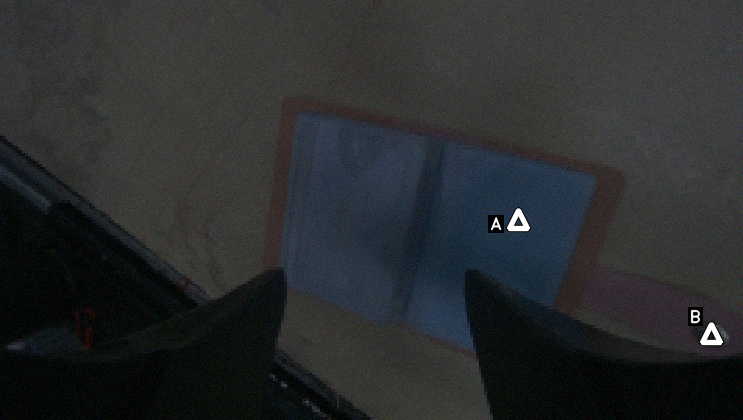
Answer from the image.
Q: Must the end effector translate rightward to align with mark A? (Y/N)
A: Y
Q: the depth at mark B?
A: 153 mm
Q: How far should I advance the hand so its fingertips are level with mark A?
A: 29 mm
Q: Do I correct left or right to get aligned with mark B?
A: right
